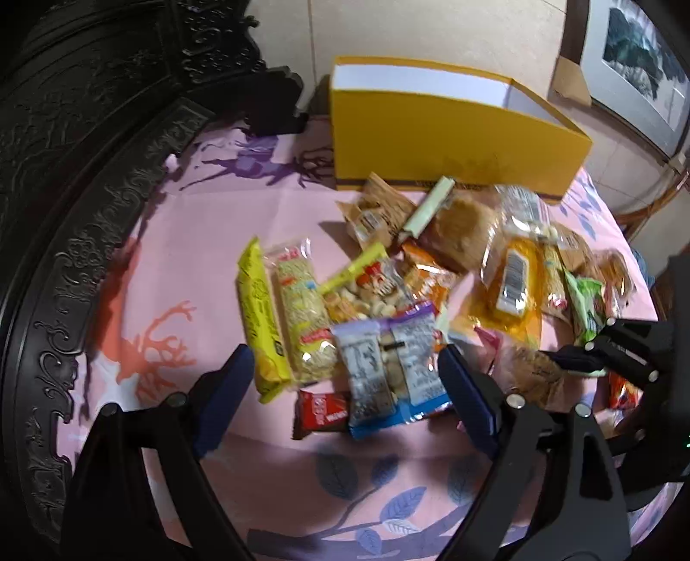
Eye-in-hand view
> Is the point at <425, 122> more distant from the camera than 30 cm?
No.
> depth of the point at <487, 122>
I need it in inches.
About 7.9 in.
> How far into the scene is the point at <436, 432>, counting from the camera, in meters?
About 0.152 m.
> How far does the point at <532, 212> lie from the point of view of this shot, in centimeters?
About 20.9 cm.
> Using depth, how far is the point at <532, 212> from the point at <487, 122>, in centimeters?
About 9.9 cm.
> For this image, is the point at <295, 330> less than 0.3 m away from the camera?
Yes.
